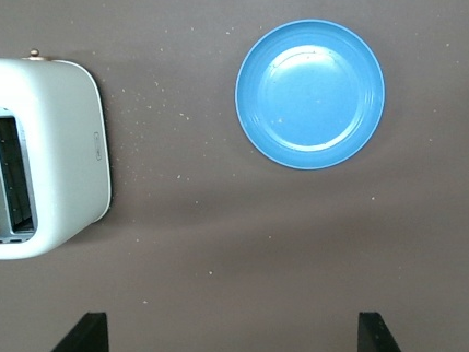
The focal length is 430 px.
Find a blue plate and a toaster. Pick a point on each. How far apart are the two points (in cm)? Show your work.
Blue plate: at (309, 82), depth ~ 57.9 cm
Toaster: at (33, 107), depth ~ 44.3 cm
Offset in the image plane ~ 31.0 cm
Depth offset = 57.9 - 44.3 = 13.6 cm
Total distance = sqrt(offset in the image plane**2 + depth offset**2) = sqrt(31.0**2 + 13.6**2) = 33.9 cm
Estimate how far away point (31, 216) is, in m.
0.502
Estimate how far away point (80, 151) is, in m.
0.515
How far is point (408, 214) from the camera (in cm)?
61.8
